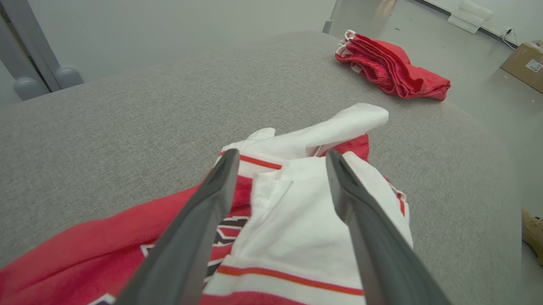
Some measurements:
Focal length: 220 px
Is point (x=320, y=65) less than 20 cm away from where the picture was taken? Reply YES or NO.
NO
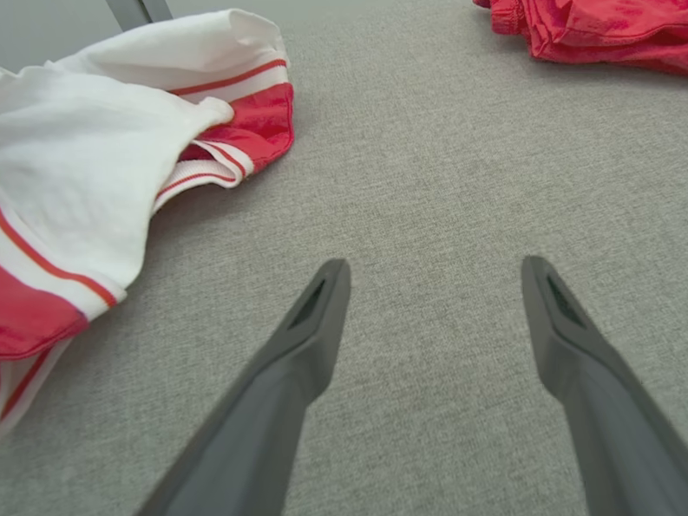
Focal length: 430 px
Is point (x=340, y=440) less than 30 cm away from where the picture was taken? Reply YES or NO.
YES
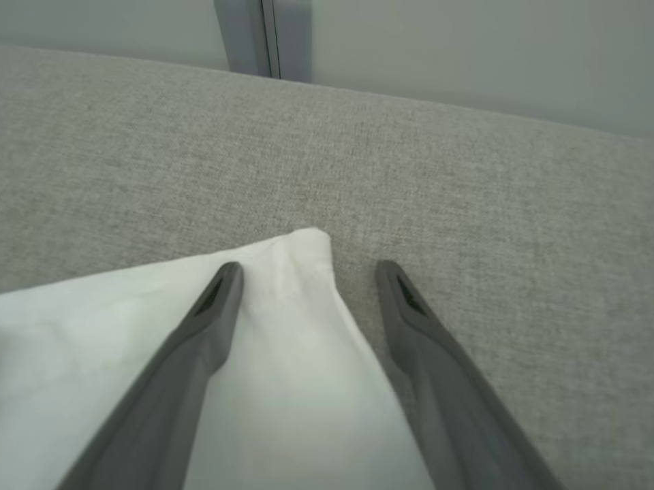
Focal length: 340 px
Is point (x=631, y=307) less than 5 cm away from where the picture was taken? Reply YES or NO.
NO
